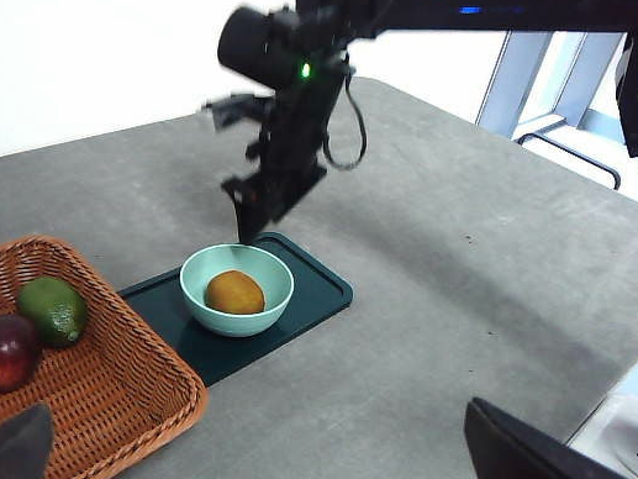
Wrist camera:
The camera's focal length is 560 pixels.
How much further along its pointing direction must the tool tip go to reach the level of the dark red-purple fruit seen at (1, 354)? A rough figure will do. Something like 32 centimeters.
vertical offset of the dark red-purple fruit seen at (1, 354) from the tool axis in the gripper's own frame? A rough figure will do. Move the gripper 15 centimeters down.
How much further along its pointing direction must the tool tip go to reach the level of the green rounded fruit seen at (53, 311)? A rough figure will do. Something like 37 centimeters.
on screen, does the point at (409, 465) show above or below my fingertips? The point at (409, 465) appears below the fingertips in the photo.
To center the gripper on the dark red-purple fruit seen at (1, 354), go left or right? Going by the photo, left.
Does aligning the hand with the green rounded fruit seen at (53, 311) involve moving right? no
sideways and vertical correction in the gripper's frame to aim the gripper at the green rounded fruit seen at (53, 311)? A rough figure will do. It's 19 centimeters left and 14 centimeters down.
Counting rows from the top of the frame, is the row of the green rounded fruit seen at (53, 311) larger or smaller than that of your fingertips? The row number is smaller for the green rounded fruit seen at (53, 311).
